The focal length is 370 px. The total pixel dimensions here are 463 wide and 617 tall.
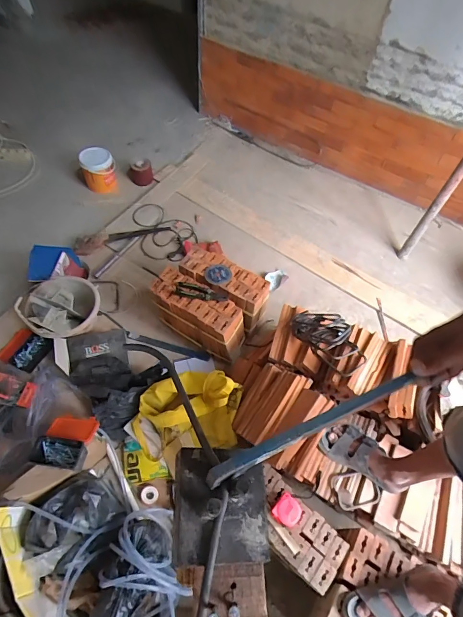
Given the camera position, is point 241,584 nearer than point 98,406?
Yes

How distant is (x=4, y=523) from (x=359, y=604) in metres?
0.878

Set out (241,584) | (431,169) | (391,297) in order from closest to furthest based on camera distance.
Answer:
1. (241,584)
2. (391,297)
3. (431,169)

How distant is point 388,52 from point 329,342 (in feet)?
4.405

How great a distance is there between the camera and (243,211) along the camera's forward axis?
6.069 ft

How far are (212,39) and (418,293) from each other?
1.586 meters

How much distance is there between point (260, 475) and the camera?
34.8 centimetres

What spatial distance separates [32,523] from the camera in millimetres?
1007

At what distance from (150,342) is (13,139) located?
1483 millimetres

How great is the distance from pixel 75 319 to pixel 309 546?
3.539 ft

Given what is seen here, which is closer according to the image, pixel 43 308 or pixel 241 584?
pixel 241 584

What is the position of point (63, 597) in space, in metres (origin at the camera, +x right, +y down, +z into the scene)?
(-0.406, 0.701, 0.897)

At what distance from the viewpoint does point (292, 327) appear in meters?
1.207

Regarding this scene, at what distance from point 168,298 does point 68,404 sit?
51.4 centimetres

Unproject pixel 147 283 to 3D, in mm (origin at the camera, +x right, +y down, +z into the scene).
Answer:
(-370, -109, 1628)

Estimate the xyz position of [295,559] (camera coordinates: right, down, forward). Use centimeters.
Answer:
(15.8, 62.3, 91.7)

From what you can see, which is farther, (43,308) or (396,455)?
(43,308)

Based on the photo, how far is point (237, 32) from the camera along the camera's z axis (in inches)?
71.09

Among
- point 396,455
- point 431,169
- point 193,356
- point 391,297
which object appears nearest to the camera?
point 396,455

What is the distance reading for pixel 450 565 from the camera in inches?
38.97

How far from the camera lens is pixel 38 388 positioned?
1277 millimetres

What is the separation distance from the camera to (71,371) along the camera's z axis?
49.91 inches

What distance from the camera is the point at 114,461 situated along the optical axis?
47.29 inches
